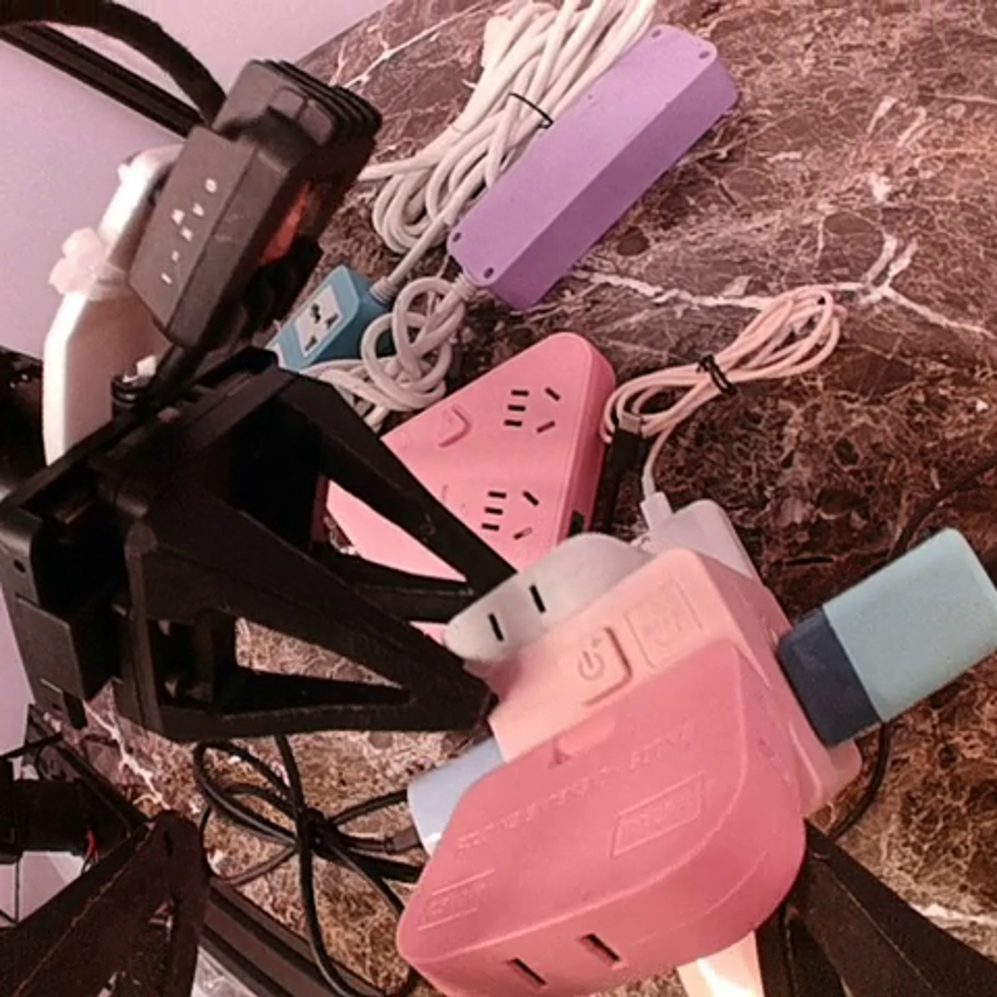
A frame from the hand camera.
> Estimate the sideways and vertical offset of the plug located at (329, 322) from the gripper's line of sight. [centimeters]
9 to the left / 1 up
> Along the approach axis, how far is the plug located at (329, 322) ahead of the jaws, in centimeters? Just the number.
33
